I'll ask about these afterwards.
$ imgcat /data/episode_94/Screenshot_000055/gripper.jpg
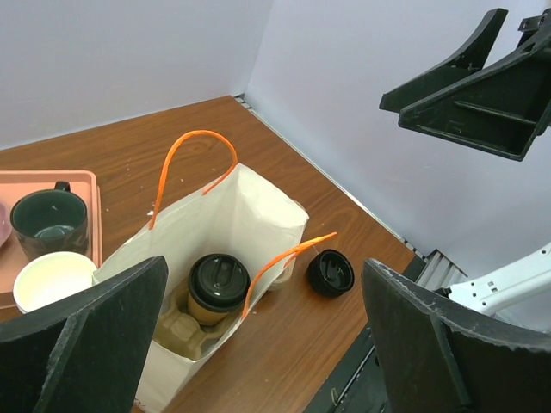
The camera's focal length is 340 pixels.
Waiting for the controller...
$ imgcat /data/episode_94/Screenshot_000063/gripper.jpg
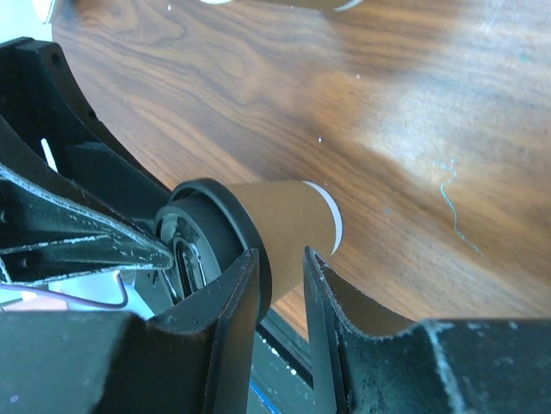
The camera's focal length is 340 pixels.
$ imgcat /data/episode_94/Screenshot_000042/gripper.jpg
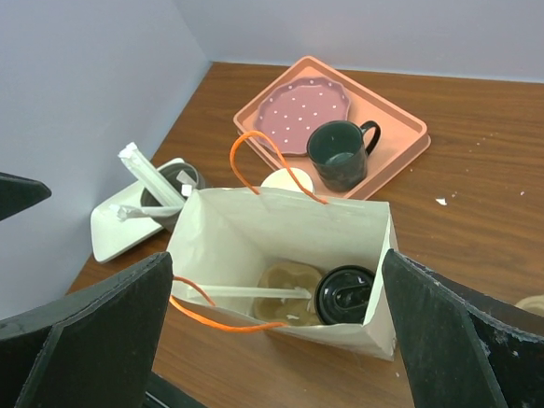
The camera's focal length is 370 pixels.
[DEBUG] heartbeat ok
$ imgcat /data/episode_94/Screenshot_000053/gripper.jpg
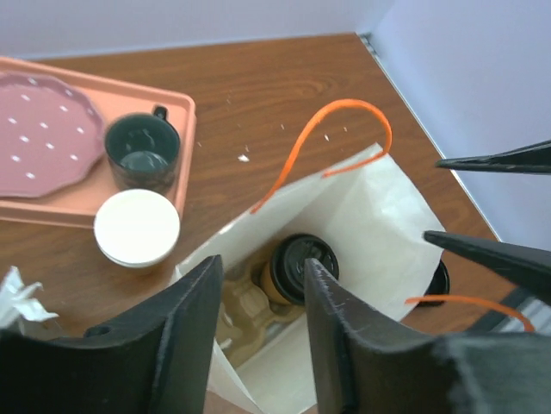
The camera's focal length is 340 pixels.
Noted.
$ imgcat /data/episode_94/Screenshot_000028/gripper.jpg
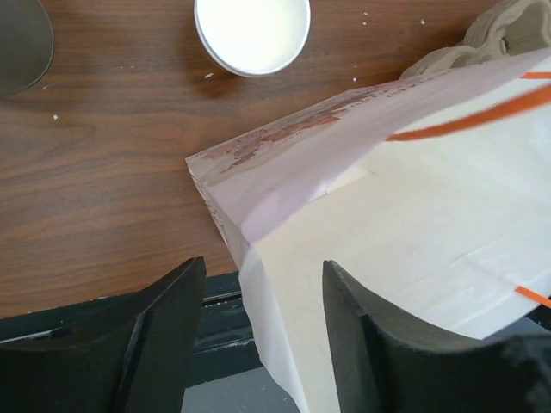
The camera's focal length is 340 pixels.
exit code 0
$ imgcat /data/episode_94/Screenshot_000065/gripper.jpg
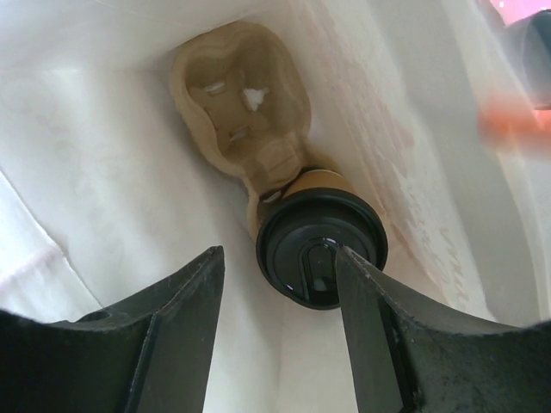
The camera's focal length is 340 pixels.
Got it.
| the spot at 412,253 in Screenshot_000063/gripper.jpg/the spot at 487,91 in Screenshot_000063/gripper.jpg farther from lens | the spot at 412,253 in Screenshot_000063/gripper.jpg |
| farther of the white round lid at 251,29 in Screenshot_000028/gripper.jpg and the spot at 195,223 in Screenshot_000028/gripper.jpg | the spot at 195,223 in Screenshot_000028/gripper.jpg |
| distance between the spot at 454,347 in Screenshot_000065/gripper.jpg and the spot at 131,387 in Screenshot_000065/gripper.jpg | 0.057 m |
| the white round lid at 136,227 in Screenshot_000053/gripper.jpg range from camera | 0.373 m |
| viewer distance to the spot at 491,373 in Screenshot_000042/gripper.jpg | 0.072 m |
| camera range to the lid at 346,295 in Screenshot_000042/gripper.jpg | 0.436 m |
